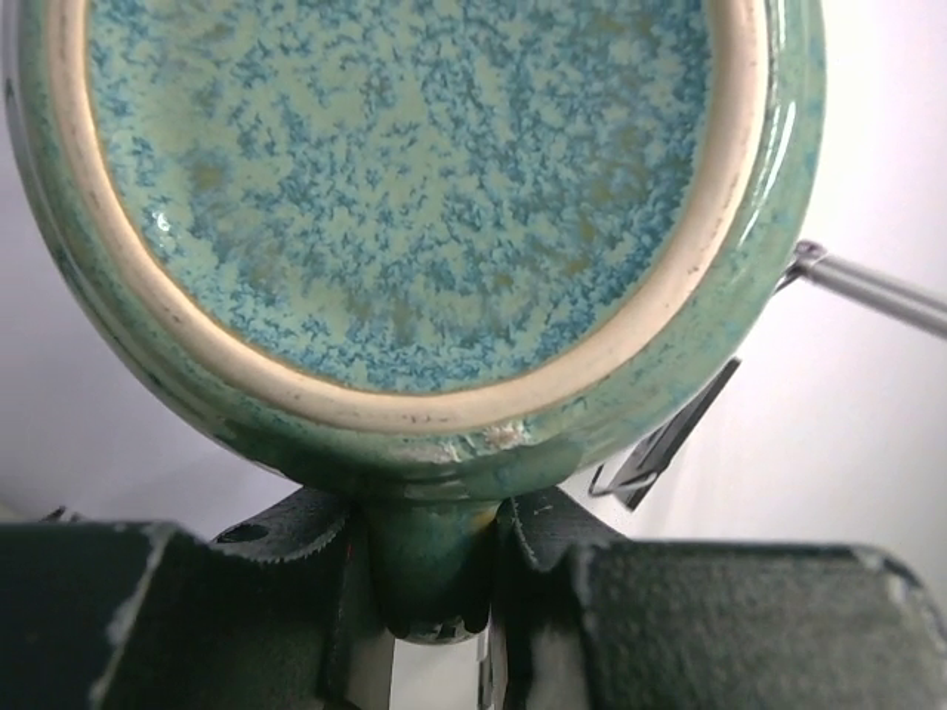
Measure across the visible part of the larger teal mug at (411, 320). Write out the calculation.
Real size ≈ 8.5 cm
Edge pixels: (92, 320), (753, 320)
Apparent size = 753 − 92 = 661 px
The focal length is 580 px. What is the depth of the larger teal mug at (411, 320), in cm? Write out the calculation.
Distance from the camera = focal length × real size ÷ apparent size = 580 × 8.5 ÷ 661 = 7.5 cm
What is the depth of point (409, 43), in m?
0.07
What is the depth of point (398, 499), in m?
0.07
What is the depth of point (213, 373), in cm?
7.2
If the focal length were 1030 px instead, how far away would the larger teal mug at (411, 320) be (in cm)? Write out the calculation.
Distance from the camera = focal length × real size ÷ apparent size = 1030 × 8.5 ÷ 661 = 13.2 cm
